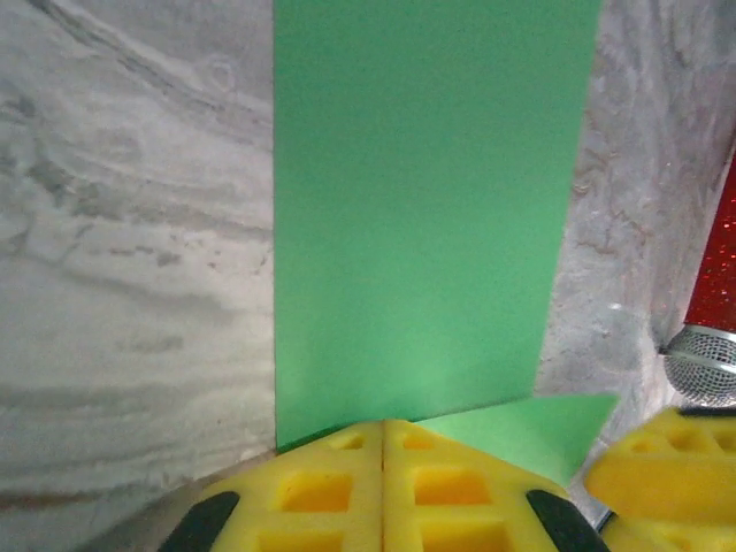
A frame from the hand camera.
- How far back from the lens is the surface at (582, 409) in cm? A rough figure will do.
= 21
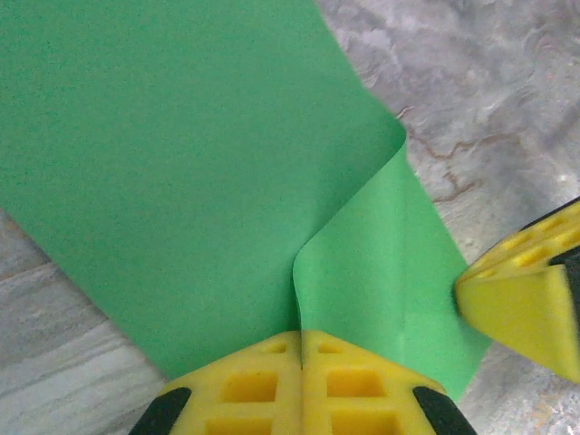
- How far back from the lens is the surface at (27, 37) in cm? A rough figure will do.
= 7
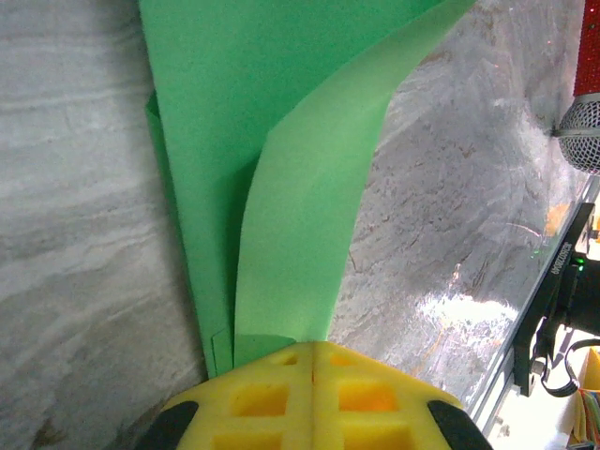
- How far back from the lens is the surface at (532, 105) in cm? A rough figure will do.
= 19
